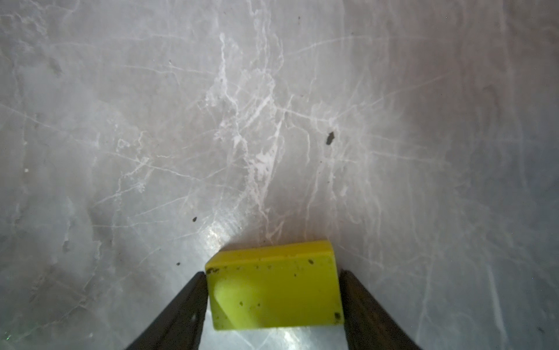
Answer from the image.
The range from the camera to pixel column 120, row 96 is 0.115 metres.
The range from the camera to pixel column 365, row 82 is 0.095 metres.
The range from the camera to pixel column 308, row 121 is 0.099 metres.
